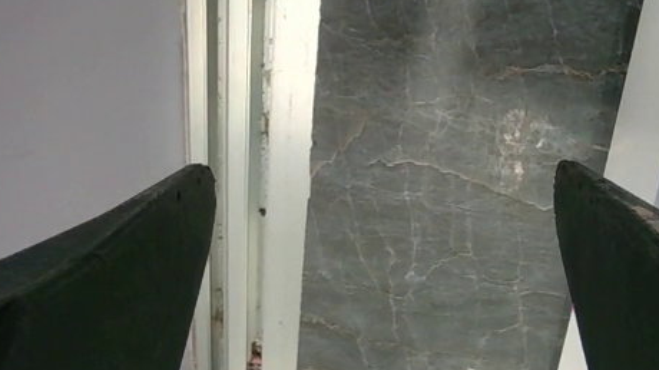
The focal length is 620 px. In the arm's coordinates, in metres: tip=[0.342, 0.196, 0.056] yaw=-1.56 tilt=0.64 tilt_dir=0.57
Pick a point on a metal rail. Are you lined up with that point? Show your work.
Metal rail: at (274, 40)
Going straight down, the gripper lands at: (435, 115)
Gap right in the picture ≈ -0.065 m
Gap up in the picture ≈ 0.013 m
Picture right, in the arm's axes = (cos(yaw), sin(yaw)) = (cos(-1.56), sin(-1.56)) = (0.011, -1.000)
Picture up, in the arm's axes = (-sin(yaw), cos(yaw)) = (1.000, 0.011)
Move = gap right · picture right + gap up · picture up = -0.065 · (0.011, -1.000) + 0.013 · (1.000, 0.011) = (0.012, 0.065) m
Goal = tip + move = (0.342, 0.196) + (0.012, 0.065) = (0.354, 0.261) m
Distance to move = √(0.012² + 0.065²) = 0.066 m
Lined up (within 0.02 m)? 0.066 ≥ 0.02, so no
